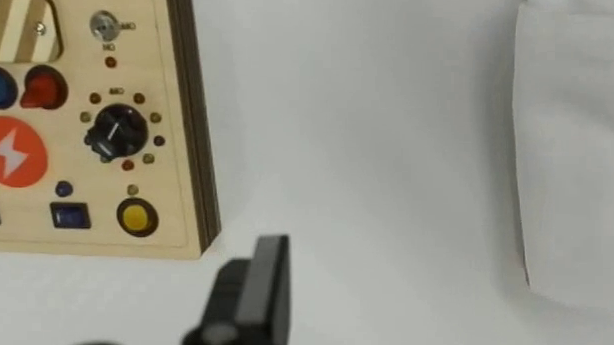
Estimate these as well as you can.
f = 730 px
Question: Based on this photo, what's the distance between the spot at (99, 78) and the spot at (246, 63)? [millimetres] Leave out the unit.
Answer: 73

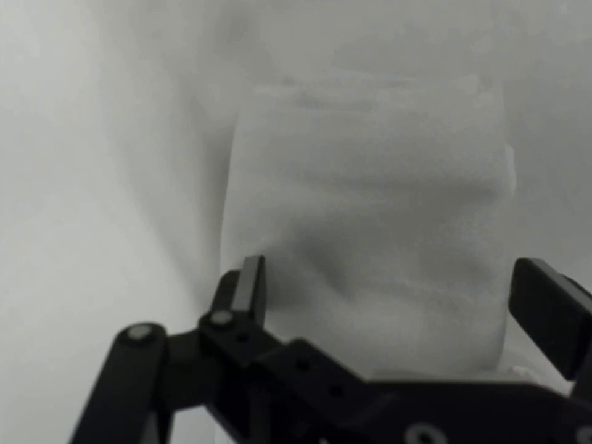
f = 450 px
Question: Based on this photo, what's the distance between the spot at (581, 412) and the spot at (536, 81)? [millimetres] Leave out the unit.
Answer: 137

